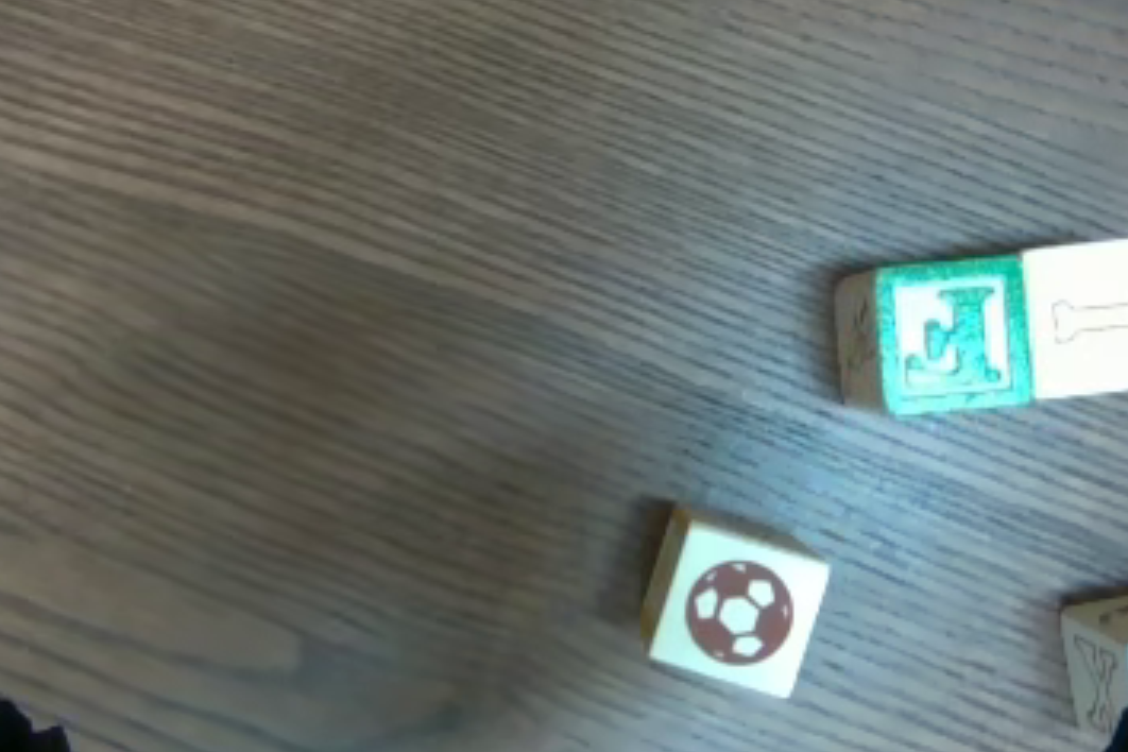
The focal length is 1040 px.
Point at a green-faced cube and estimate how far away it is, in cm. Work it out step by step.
Position in the image: (932, 317)
Edge pixels: (926, 266), (939, 409)
Apparent size = √((939 - 926)² + (409 - 266)²) = 144 px
Real size ≈ 2.9 cm
Depth = focal length × real size / apparent size = 1040 × 2.9 / 144 = 20.9 cm
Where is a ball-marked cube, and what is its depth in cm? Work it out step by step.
Position in the image: (734, 600)
Edge pixels: (711, 678), (753, 528)
Apparent size = √((753 - 711)² + (678 - 528)²) = 156 px
Real size ≈ 3.2 cm
Depth = focal length × real size / apparent size = 1040 × 3.2 / 156 = 21.3 cm
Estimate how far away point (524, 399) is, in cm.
24.1
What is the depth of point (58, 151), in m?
0.241
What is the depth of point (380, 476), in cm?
24.2
